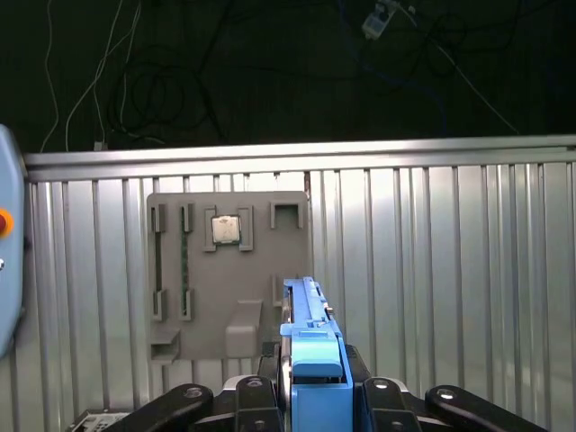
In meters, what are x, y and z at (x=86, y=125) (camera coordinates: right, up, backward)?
(-0.728, 0.344, -1.275)

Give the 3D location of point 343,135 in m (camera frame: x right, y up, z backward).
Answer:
(0.201, 0.311, -1.299)

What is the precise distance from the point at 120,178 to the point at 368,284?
355 millimetres

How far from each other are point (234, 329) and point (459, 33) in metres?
1.432

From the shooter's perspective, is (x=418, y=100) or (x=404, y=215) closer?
(x=404, y=215)

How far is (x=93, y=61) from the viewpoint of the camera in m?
1.276

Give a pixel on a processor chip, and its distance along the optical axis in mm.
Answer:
(225,230), 447 mm

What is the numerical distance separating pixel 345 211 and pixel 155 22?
1205 millimetres

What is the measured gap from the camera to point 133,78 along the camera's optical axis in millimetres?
1276

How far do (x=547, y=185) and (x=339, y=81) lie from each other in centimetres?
95.2

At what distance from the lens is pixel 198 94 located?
50.38 inches

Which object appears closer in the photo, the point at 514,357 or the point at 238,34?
the point at 514,357

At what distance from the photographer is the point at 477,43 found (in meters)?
1.307

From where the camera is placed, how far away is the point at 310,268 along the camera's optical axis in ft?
1.531

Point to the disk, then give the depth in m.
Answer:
[310,323], 0.148 m

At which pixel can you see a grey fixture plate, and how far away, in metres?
(216, 288), 0.458 metres

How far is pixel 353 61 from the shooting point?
1.294 meters

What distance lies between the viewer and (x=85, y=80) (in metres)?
1.276

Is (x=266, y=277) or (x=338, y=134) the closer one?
(x=266, y=277)

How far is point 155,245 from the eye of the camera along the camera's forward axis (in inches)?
17.49
